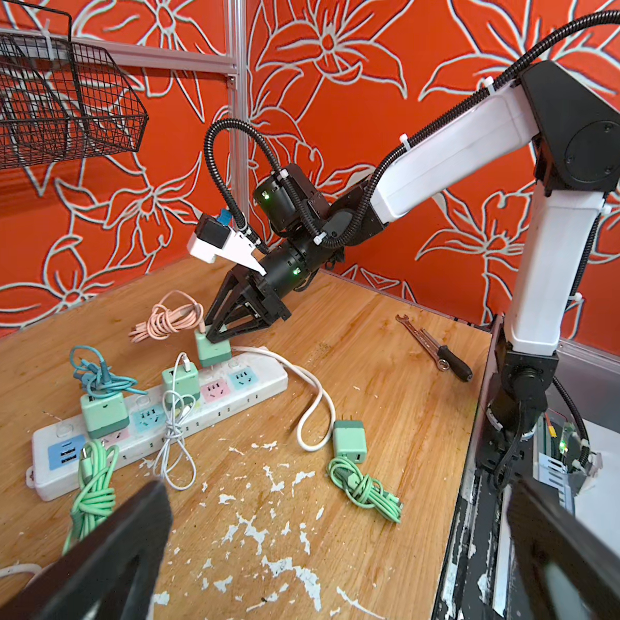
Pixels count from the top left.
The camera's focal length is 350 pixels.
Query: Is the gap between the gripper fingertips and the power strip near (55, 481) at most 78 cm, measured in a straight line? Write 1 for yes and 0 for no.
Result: 1
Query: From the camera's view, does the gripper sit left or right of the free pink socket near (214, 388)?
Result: right
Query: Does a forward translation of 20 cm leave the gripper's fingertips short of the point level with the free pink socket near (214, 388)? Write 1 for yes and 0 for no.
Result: 1
